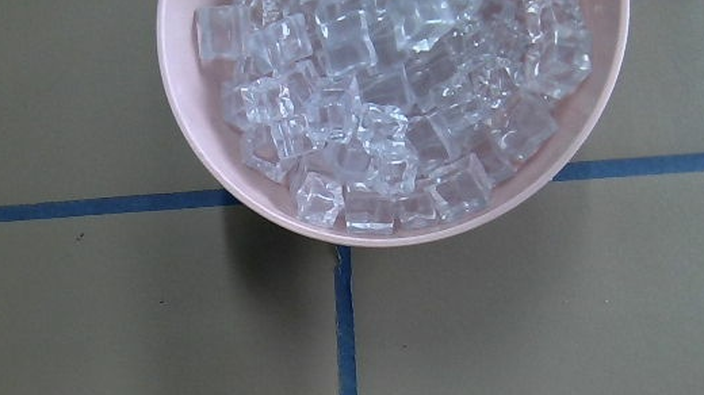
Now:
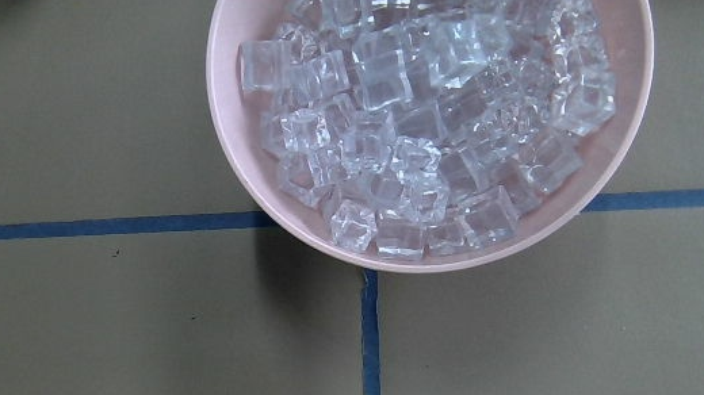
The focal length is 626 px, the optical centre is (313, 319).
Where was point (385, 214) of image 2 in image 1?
[353, 187]
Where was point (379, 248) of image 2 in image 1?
[348, 222]
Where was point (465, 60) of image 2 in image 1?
[431, 19]
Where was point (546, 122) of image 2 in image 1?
[519, 85]
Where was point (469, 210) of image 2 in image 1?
[440, 180]
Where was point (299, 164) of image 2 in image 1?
[263, 136]
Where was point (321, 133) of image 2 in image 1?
[284, 102]
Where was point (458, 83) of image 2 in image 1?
[426, 45]
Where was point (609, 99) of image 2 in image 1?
[585, 58]
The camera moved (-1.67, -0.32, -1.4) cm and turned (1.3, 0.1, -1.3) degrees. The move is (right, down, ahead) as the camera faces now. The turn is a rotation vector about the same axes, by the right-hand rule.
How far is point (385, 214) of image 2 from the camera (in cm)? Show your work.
In image 1: (353, 187)
Lens distortion: small
Corrected for the turn = (353, 187) rotated by (-1.3, -0.1, 1.3) degrees = (355, 203)
Parallax in x = 355 − 385 = -30 px
Pixels from centre = 355 − 313 = 42 px
Depth = (focal length × move right − pixels from centre × move ahead) / parallax = (626 × (-1.67) − 42 × (-1.4)) / (-30) = (-1045.42 − (-58.8)) / (-30) = -986.62 / (-30) = 32.9 cm
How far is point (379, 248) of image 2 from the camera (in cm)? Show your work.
In image 1: (348, 222)
Lens distortion: small
Corrected for the turn = (348, 222) rotated by (-1.3, -0.1, 1.3) degrees = (349, 237)
Parallax in x = 349 − 379 = -30 px
Pixels from centre = 349 − 313 = 36 px
Depth = (focal length × move right − pixels from centre × move ahead) / parallax = (626 × (-1.67) − 36 × (-1.4)) / (-30) = (-1045.42 − (-50.4)) / (-30) = -995.02 / (-30) = 33.2 cm
